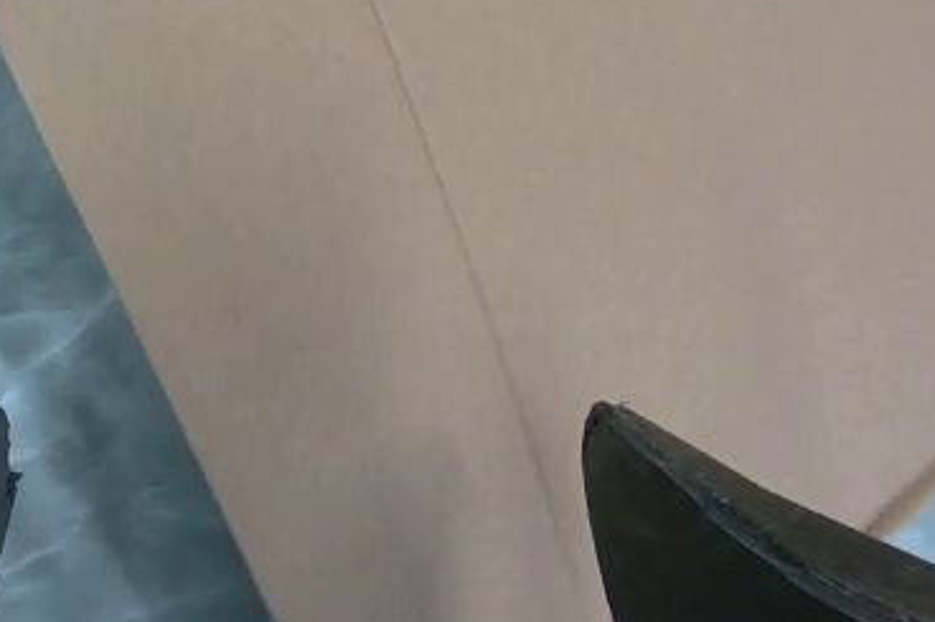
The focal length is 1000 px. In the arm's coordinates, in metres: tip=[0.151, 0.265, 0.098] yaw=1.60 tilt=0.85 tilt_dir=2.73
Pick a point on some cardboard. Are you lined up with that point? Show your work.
Cardboard: at (499, 67)
Where the gripper would land if lowered vertically: (260, 408)
Offset right in the picture ~ 0.049 m
Offset up in the picture ~ 0.057 m
Picture right, in the arm's axes = (cos(yaw), sin(yaw)) = (cos(1.60), sin(1.60)) = (-0.029, 1.000)
Picture up, in the arm's axes = (-sin(yaw), cos(yaw)) = (-1.000, -0.029)
Move = offset right * picture right + offset up * picture up = 0.049 * (-0.029, 1.000) + 0.057 * (-1.000, -0.029) = (-0.058, 0.047) m
Target = tip + move = (0.151, 0.265) + (-0.058, 0.047) = (0.093, 0.312) m
Distance to move = sqrt((-0.058)**2 + 0.047**2) = 0.075 m
Lined up (within 0.02 m)? 0.075 >= 0.02, so no
